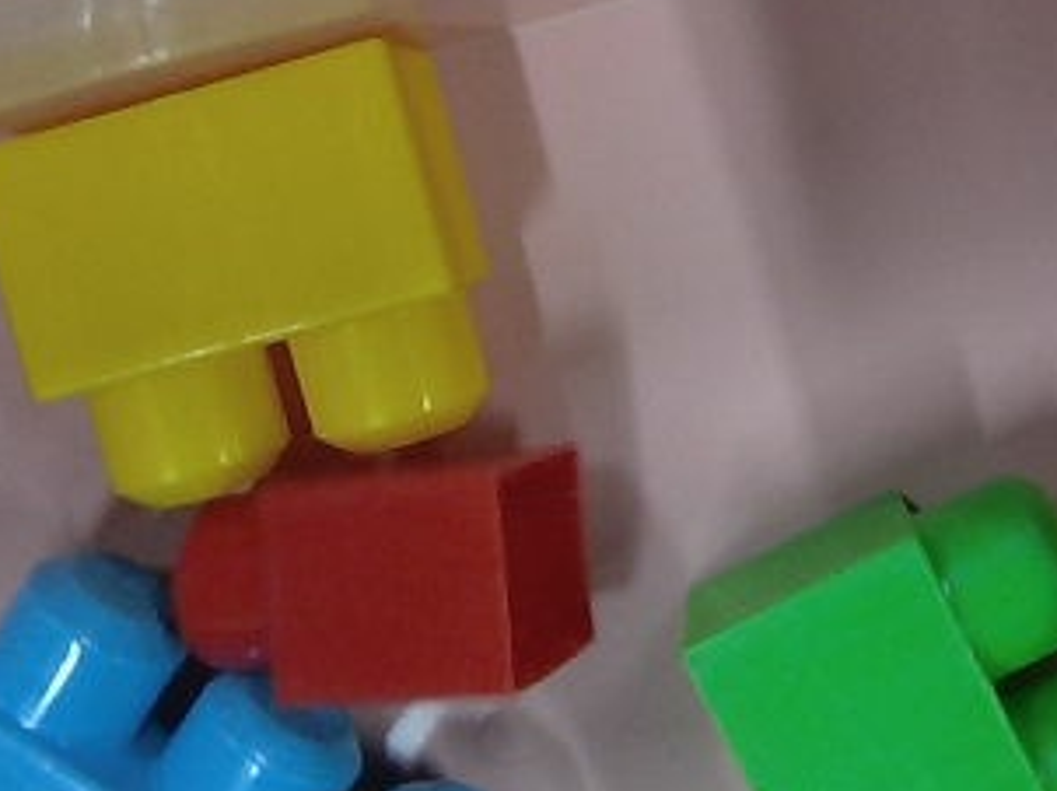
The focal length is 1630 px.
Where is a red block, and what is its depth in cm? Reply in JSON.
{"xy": [362, 579], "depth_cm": 23.6}
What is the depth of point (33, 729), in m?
0.243
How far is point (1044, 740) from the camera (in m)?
0.239
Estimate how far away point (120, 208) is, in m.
0.232
